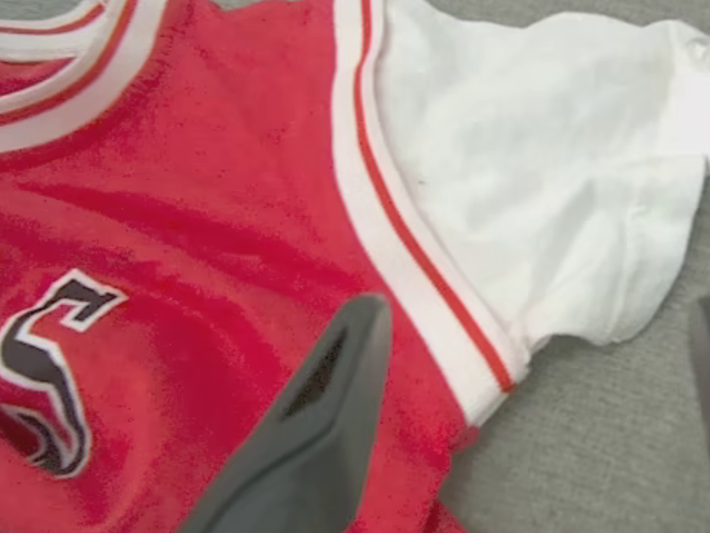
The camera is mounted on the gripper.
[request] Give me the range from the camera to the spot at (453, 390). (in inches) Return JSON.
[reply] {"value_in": 7.0}
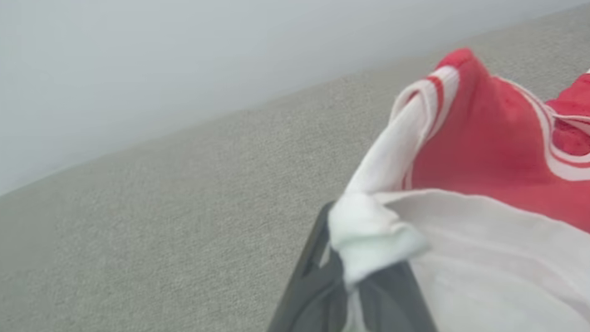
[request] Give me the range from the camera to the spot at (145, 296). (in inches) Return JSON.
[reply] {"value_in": 10.9}
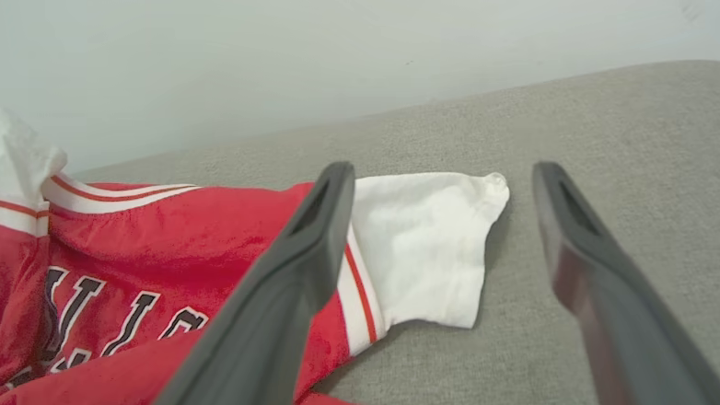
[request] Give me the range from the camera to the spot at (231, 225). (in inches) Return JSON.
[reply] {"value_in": 11.0}
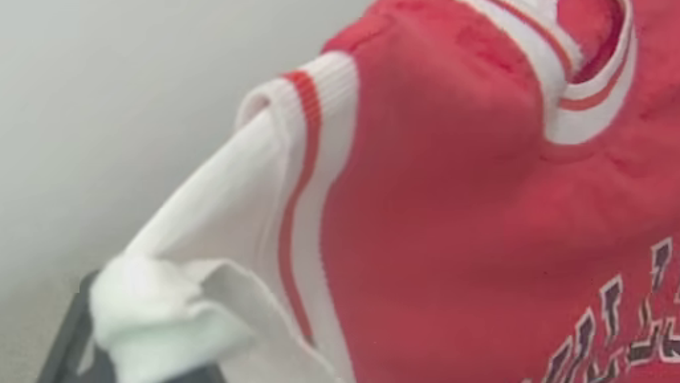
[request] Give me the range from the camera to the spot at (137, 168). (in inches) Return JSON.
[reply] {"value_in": 24.3}
